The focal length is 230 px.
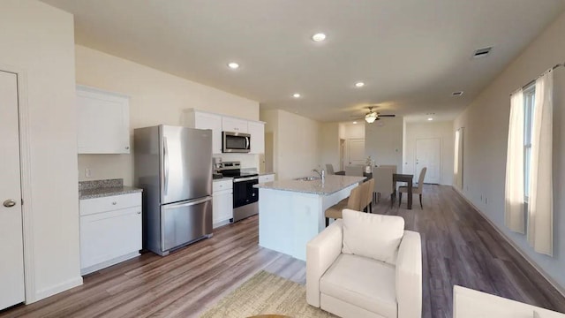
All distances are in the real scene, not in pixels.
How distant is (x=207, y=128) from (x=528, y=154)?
15.6 feet

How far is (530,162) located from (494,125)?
1.77 m

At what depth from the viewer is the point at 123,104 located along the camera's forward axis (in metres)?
3.09

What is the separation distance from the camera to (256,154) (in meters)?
5.64

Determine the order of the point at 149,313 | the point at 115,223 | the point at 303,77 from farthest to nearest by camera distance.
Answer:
the point at 303,77, the point at 115,223, the point at 149,313

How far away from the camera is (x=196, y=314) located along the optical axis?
1.98 metres

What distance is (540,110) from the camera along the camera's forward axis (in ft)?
7.95

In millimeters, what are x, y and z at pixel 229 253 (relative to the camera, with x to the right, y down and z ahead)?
(-719, 1287, 3178)

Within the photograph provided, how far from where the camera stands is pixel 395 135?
27.1 feet

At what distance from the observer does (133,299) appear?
86.0 inches

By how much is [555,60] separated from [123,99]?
4969 mm

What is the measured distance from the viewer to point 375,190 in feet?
19.0

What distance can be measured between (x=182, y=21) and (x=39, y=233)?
243 centimetres

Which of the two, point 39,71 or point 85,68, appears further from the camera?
point 85,68

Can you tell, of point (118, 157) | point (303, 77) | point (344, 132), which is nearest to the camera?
point (118, 157)

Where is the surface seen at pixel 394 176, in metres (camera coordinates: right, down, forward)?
(2.85, 0.44, 5.93)

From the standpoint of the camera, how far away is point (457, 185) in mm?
7785

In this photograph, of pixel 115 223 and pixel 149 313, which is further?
pixel 115 223

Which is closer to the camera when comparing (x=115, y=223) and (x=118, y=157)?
(x=115, y=223)

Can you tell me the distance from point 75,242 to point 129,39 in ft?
7.55

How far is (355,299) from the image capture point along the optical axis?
1683 millimetres

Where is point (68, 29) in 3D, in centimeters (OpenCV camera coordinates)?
(-212, -128, 230)

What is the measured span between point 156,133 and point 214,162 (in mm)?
1645
